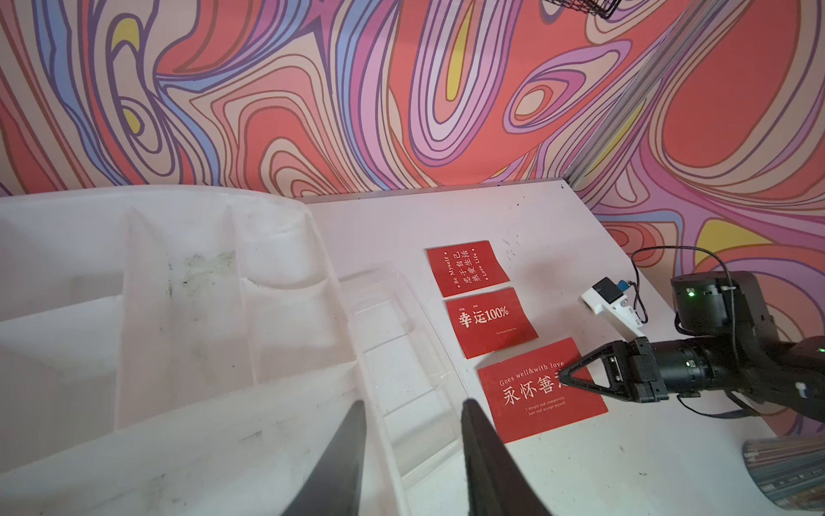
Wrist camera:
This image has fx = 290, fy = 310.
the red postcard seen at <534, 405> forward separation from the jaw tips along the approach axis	22 cm
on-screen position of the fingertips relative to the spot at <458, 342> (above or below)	below
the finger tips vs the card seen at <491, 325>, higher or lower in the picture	lower
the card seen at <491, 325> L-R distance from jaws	right: 13 cm
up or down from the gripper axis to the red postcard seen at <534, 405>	down
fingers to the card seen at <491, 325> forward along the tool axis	32 cm
